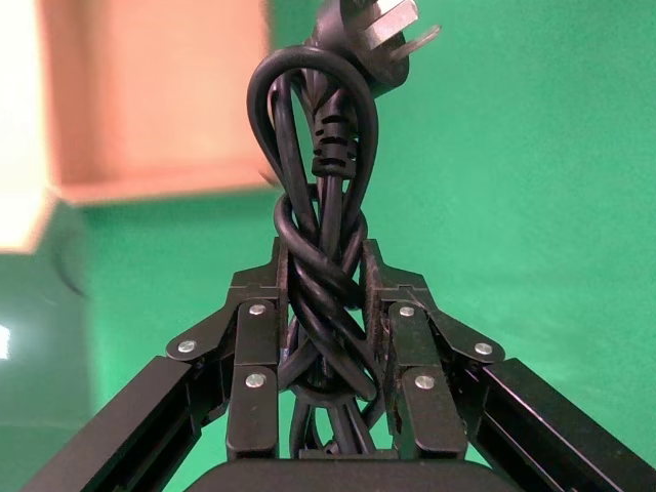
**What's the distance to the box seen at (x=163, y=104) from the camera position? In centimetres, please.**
37.3

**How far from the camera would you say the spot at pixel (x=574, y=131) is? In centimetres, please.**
34.5

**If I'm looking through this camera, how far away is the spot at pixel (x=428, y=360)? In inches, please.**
4.0

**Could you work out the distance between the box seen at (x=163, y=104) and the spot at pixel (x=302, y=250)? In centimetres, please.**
29.3

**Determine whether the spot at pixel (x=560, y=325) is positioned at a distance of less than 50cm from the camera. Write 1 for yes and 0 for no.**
1

